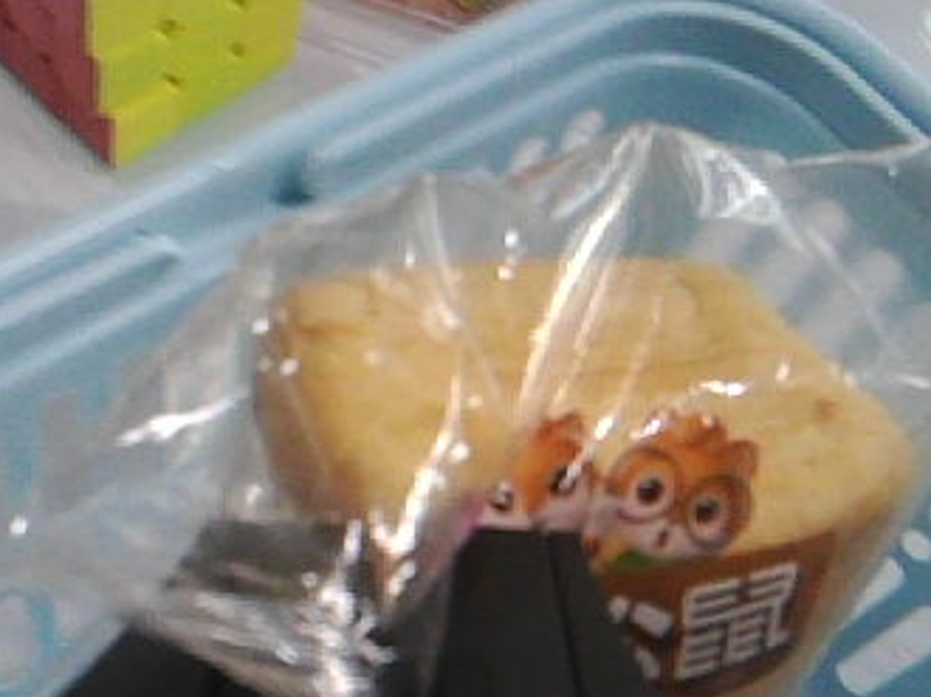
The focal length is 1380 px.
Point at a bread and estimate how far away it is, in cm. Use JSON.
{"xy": [478, 388], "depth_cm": 12.3}
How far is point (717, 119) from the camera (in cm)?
35.6
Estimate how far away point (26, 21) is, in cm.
47.7
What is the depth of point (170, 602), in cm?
9.8
